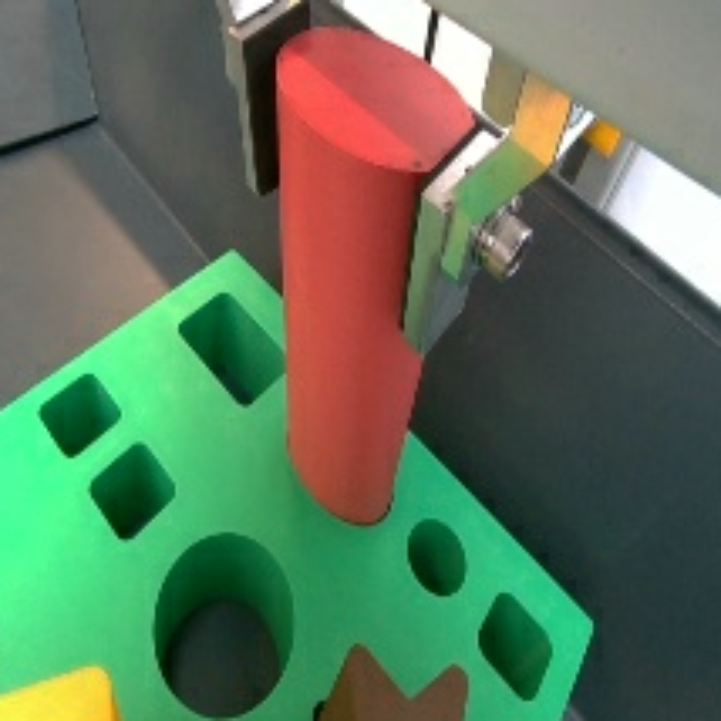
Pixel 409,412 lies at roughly 20.1 cm from the camera.
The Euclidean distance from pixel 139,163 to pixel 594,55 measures 38.7 cm.
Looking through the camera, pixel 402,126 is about 13.2 cm away.
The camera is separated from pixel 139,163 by 38.8 cm.
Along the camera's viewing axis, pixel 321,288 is 15.1 cm out.
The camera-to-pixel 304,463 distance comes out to 21.4 cm.
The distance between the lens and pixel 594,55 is 6.7 cm.
